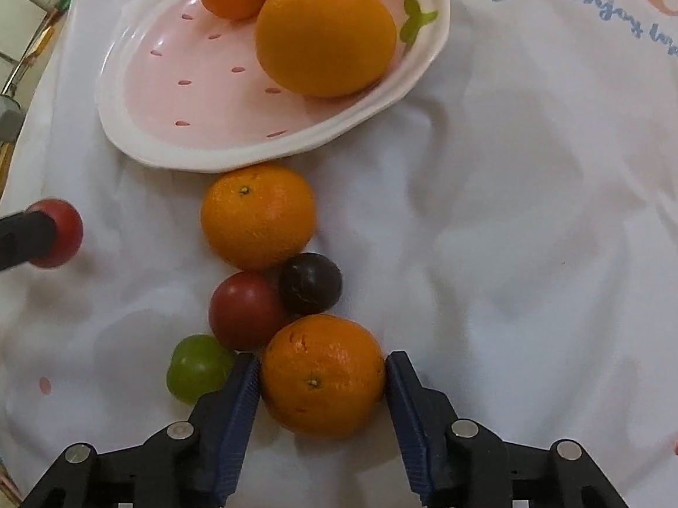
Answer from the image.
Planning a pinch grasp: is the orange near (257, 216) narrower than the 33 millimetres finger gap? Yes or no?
No
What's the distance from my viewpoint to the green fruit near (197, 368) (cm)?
12.6 centimetres
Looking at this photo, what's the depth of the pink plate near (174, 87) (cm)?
17.9 centimetres
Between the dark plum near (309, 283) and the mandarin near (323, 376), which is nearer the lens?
The mandarin
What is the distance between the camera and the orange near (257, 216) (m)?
0.123 metres
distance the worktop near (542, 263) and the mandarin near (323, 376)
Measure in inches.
3.4 inches
